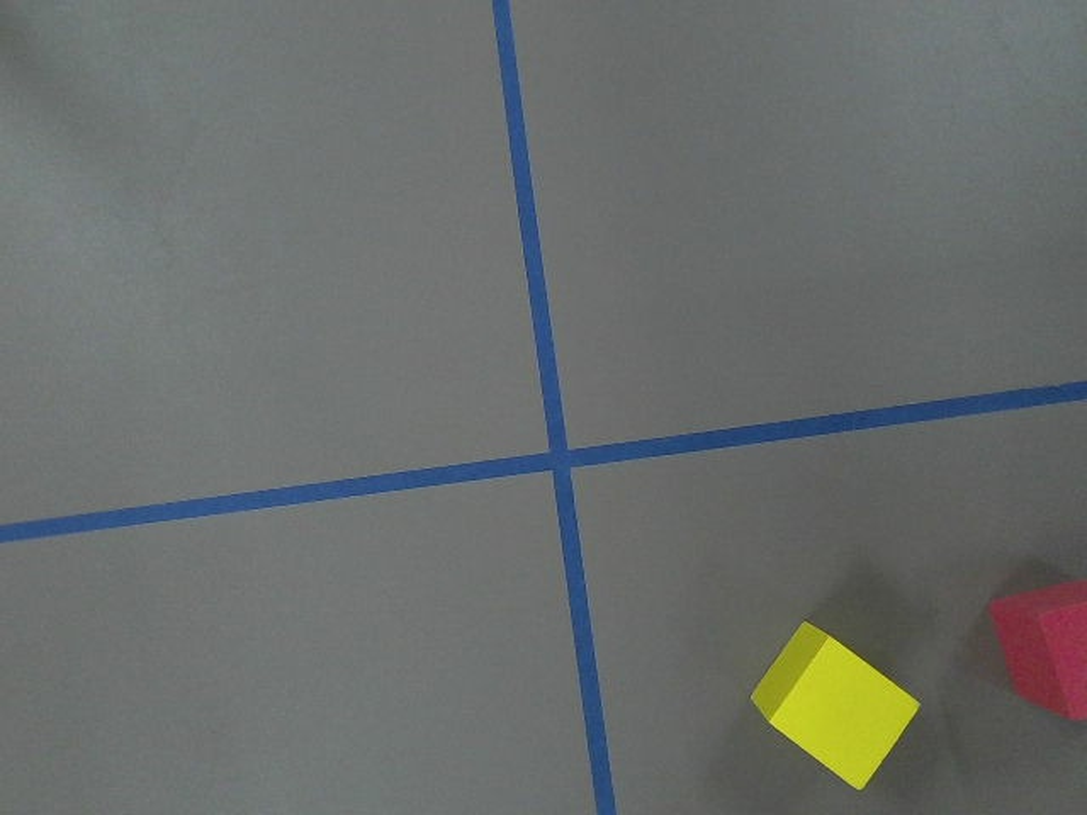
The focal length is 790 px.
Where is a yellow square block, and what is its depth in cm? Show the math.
Position in the image: (821, 695)
Edges: (802, 746), (865, 662)
Size in the image = √((865 − 802)² + (746 − 662)²) = 105 px
Actual size ≈ 4.8 cm
Distance = focal length × actual size ÷ size in the image = 790 × 4.8 ÷ 105 = 36.1 cm
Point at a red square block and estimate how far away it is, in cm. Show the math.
Position in the image: (1040, 623)
Edges: (1037, 591), (1037, 702)
Size in the image = 702 − 591 = 111 px
Actual size ≈ 5.3 cm
Distance = focal length × actual size ÷ size in the image = 790 × 5.3 ÷ 111 = 37.7 cm
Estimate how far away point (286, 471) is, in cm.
44.6
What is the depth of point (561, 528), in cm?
43.2
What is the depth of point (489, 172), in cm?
45.8
